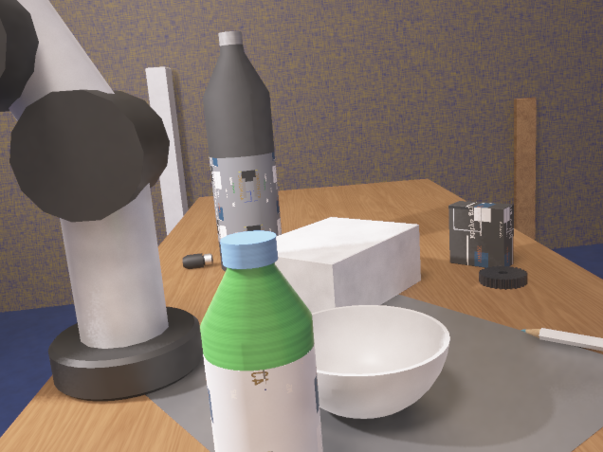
is the gear at (503,278) further away than 400 mm from cam
(a) No
(b) Yes
(b) Yes

What's the range from the camera to the bottle at (241,144)?
(a) 1274 mm
(b) 748 mm
(c) 439 mm
(b) 748 mm

So how far away from us is the pencil at (600,344) in this picture?
(a) 488 mm
(b) 104 mm
(c) 226 mm
(a) 488 mm

What distance is point (280,136) from the camera at?
(a) 5561 mm
(b) 2844 mm
(b) 2844 mm

Going by depth from the camera, is point (262,143) the nearer one relative to the bowl at (375,352)?
(a) No
(b) Yes
(a) No

